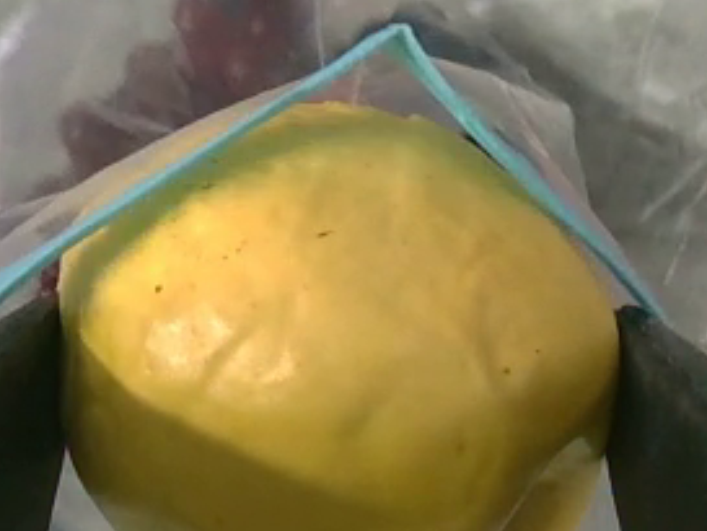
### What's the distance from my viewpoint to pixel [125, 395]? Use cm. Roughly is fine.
approx. 12cm

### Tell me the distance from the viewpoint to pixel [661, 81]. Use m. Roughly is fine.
approx. 0.28m

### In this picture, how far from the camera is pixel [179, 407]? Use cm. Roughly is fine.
approx. 12cm

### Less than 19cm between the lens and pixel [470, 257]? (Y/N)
Y

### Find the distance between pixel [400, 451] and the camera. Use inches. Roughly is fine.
approx. 4in

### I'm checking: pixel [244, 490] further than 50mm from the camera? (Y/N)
Y

